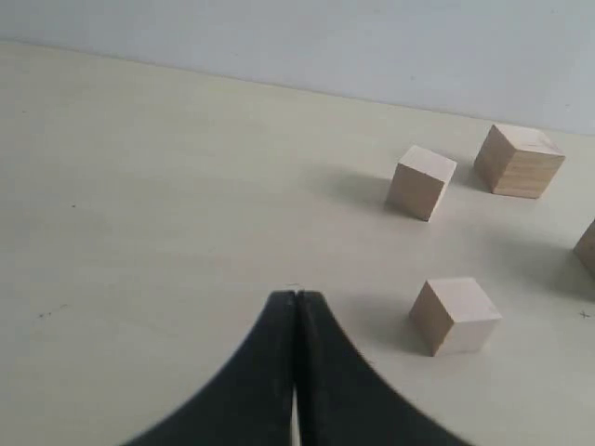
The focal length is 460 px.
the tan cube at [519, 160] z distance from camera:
49.9 cm
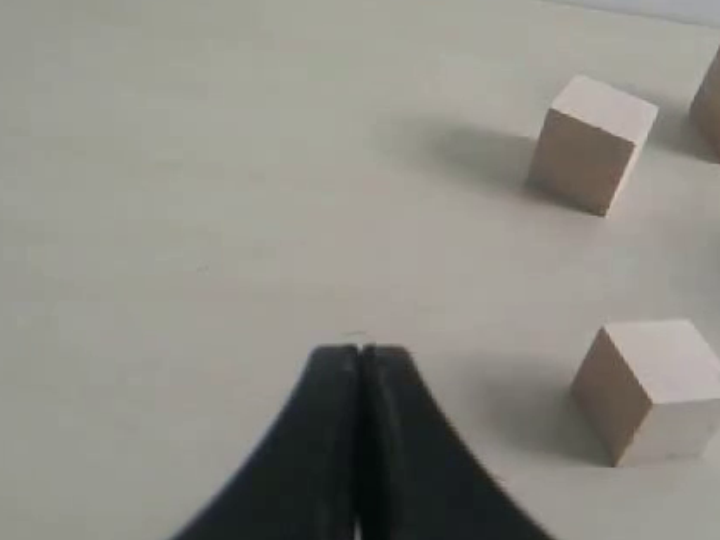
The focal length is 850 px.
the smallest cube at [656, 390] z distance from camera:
31.5 cm
